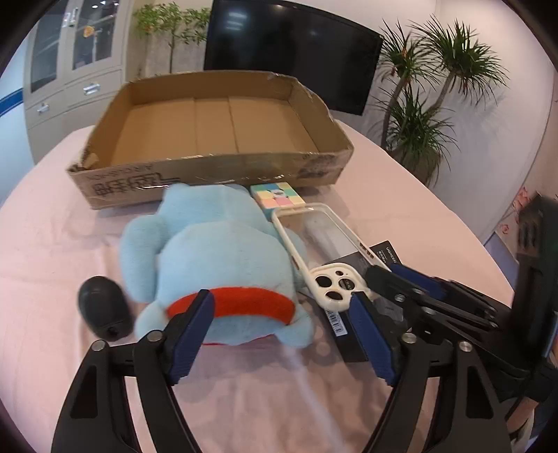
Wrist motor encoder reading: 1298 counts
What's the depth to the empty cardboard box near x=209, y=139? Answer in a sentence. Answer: The photo places the empty cardboard box near x=209, y=139 at a depth of 14.9 inches.
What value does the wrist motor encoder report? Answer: 1298 counts
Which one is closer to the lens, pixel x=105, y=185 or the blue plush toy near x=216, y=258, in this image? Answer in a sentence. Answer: Between pixel x=105, y=185 and the blue plush toy near x=216, y=258, the lens is nearest to the blue plush toy near x=216, y=258.
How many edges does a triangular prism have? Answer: Nine edges
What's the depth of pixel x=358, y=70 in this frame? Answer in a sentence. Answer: Pixel x=358, y=70 sits 42.9 inches from the camera.
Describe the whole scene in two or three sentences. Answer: A table with a pale covering holds an open cardboard box, a light blue soft toy with a red band, and several smaller items, including a white-framed clear object. Black gripper parts reach in from the bottom and right. Behind the table are a dark screen, green plants and a pale cabinet.
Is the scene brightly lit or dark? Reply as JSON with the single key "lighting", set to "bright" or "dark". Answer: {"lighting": "bright"}
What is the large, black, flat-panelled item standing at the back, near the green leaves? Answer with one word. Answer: Television
